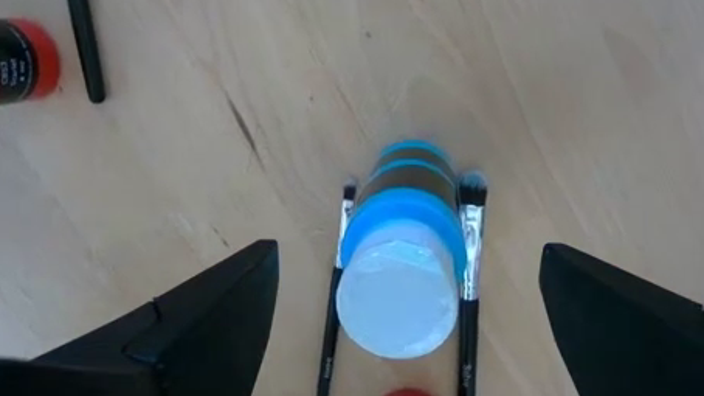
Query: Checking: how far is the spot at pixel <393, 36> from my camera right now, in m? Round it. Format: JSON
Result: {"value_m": 0.19}
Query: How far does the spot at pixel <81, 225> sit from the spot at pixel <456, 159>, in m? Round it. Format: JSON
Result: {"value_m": 0.17}
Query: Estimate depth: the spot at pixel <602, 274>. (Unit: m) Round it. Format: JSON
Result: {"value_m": 0.09}
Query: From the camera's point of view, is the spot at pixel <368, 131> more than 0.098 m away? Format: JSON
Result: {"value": true}
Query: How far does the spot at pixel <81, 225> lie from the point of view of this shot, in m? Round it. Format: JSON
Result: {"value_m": 0.23}
